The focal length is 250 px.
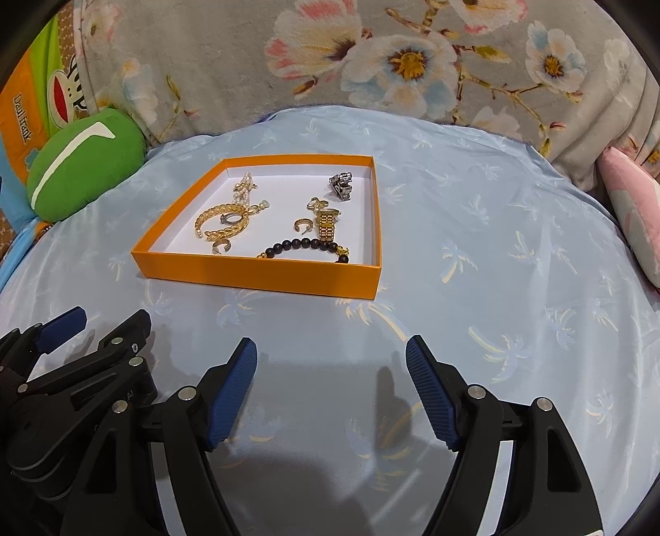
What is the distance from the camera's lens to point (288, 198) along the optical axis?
10.98 inches

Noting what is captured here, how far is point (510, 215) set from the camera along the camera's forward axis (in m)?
0.247

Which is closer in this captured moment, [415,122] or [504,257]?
[504,257]

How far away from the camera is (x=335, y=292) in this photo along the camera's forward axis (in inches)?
6.86

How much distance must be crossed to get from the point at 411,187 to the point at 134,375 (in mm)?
320

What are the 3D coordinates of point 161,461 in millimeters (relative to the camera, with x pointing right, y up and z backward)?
(-95, -102, -89)

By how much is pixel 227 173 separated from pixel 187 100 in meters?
0.287

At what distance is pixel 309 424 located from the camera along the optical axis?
0.116m

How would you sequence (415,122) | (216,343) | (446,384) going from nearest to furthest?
1. (446,384)
2. (216,343)
3. (415,122)

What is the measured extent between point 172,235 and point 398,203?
24.6 cm

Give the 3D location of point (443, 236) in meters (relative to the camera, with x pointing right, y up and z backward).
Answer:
(0.108, 0.040, -0.229)

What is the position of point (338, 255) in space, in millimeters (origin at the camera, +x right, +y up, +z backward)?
(6, 17, -207)

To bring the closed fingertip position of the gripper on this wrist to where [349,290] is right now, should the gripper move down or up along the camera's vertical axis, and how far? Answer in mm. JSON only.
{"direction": "up", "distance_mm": 27}

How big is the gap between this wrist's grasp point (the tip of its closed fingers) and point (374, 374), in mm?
31

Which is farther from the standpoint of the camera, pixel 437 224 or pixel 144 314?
pixel 437 224

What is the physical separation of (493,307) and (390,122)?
1.178 ft

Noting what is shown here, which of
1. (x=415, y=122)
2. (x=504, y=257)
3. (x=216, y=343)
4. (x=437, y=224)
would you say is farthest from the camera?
(x=415, y=122)

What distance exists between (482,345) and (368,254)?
0.375ft

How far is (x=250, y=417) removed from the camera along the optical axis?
11.7 cm

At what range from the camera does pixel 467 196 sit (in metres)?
0.280

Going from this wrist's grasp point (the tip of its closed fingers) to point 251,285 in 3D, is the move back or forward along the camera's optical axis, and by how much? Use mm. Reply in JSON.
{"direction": "forward", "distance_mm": 49}

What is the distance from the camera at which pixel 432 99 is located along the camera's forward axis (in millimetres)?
373

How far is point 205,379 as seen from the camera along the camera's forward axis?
79 millimetres

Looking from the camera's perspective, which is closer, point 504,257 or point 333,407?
point 333,407

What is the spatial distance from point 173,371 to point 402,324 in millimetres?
153

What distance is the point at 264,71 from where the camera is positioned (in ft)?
1.160

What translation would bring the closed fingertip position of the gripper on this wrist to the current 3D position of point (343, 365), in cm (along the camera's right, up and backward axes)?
(0.6, -1.4, -1.2)
